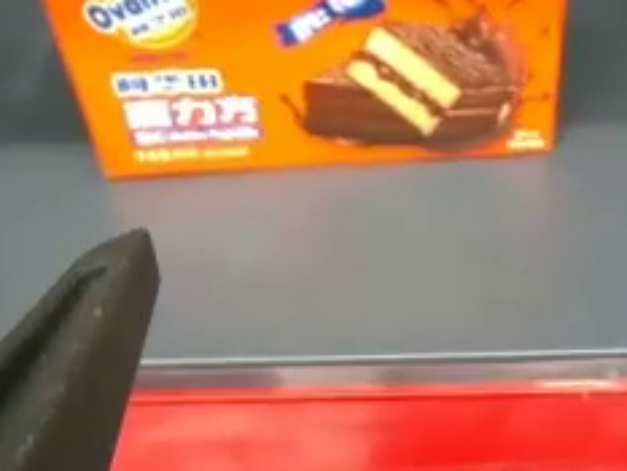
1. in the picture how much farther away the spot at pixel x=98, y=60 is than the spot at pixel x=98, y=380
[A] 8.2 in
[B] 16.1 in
[A] 8.2 in
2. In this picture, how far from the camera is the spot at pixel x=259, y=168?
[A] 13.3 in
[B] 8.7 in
[A] 13.3 in
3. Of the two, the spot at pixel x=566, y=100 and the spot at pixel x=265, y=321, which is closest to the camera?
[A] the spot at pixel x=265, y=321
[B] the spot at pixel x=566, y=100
[A] the spot at pixel x=265, y=321
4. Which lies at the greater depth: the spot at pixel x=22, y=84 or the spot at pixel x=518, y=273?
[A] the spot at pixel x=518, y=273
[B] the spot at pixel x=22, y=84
[B] the spot at pixel x=22, y=84
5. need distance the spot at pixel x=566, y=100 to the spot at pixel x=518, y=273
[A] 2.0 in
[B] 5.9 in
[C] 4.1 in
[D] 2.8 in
[C] 4.1 in
